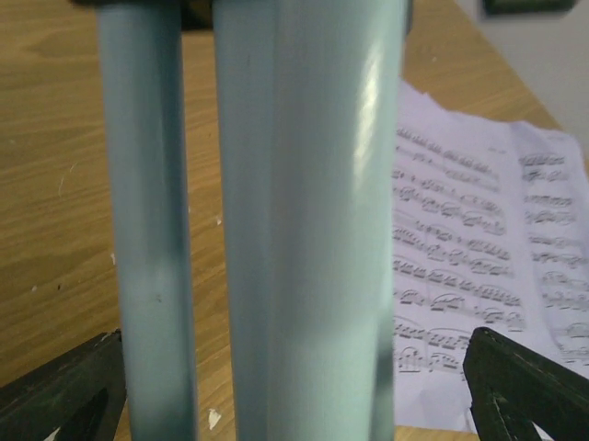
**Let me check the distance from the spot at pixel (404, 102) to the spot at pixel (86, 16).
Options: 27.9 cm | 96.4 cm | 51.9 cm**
27.9 cm

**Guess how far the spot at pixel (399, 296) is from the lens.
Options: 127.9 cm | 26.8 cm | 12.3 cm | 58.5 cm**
26.8 cm

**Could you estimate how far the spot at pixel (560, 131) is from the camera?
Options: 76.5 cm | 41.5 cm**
41.5 cm

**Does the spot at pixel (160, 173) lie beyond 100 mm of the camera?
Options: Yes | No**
No

